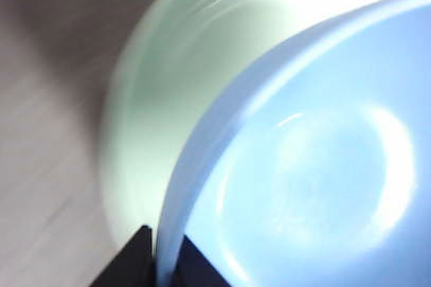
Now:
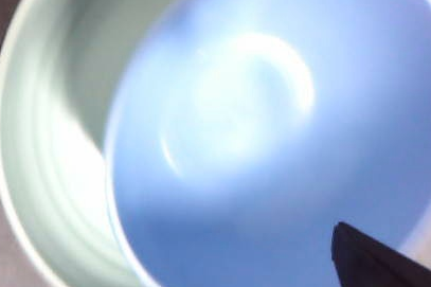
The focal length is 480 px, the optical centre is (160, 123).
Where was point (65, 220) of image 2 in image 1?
[135, 197]
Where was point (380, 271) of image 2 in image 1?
on the gripper
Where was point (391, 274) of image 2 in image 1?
on the gripper
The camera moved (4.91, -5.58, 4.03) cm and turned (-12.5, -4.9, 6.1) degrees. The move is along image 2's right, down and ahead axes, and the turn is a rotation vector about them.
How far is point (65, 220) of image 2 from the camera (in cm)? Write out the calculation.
Match in image 1: (135, 197)
Lens distortion: small
Corrected for the turn = (135, 197) rotated by (12.5, 4.9, -6.1) degrees = (179, 92)
Disparity in y = 92 - 220 = -128 px
Pixels from centre = 92 - 123 = -31 px
Depth = (focal length * move down - pixels from centre * move ahead) / disparity = (480 * (-5.58) - (-31) * 4.03) / (-128) = (-2678.4 - (-124.93)) / (-128) = -2553.47 / (-128) = 19.9 cm
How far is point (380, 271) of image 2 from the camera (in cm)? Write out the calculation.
Match in image 1: it moves with the camera, so can't triangulate
Depth ~ 9.7 cm
